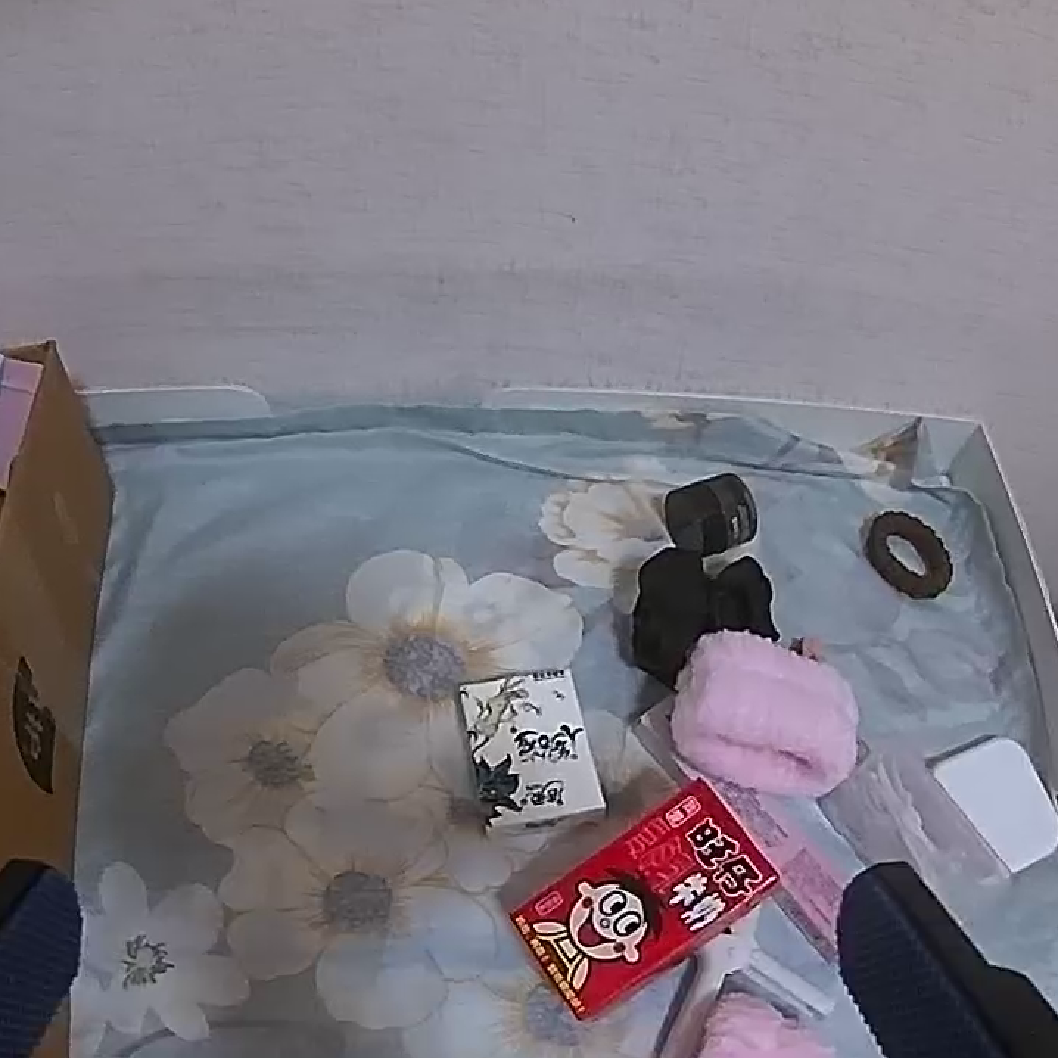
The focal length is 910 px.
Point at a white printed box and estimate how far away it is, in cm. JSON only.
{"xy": [529, 756], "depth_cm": 33.6}
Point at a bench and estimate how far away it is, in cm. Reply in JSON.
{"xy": [1030, 613], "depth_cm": 35.4}
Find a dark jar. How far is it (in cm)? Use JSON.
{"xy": [713, 513], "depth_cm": 38.0}
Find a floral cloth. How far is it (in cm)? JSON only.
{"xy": [308, 495], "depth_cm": 41.6}
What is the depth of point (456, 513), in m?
0.410
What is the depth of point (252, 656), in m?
0.375
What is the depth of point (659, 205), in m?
0.328
